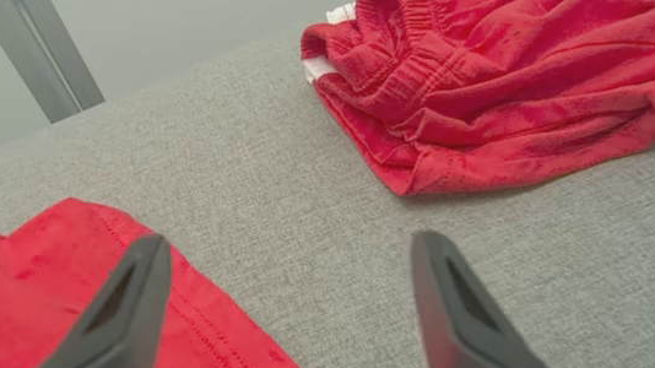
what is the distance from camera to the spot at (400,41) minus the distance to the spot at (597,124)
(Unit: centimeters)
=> roughly 6.4 cm
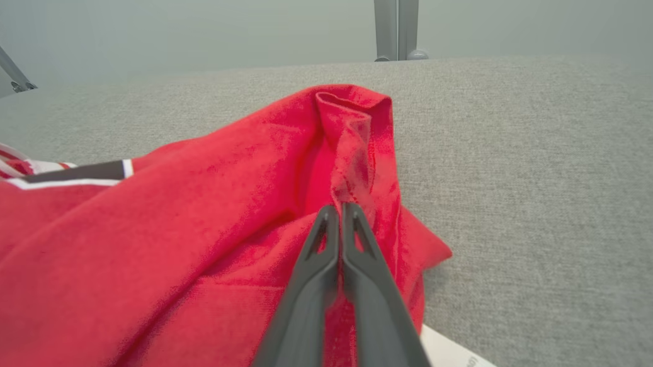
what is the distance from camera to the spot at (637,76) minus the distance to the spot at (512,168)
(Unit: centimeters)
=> roughly 4.5 cm
